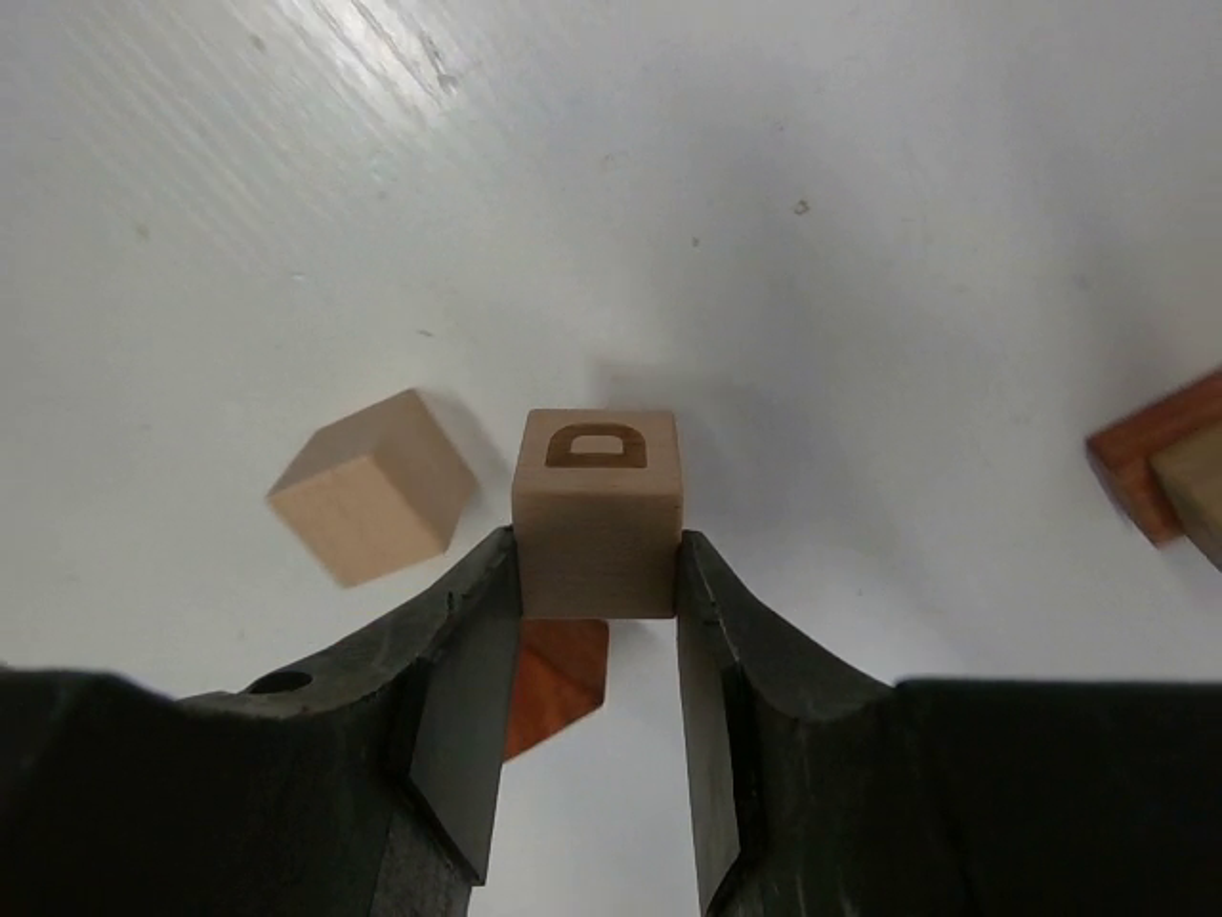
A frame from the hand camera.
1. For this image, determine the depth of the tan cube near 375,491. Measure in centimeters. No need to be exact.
Depth: 16 centimeters.
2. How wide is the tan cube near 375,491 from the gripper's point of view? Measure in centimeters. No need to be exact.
That'd be about 4 centimeters.
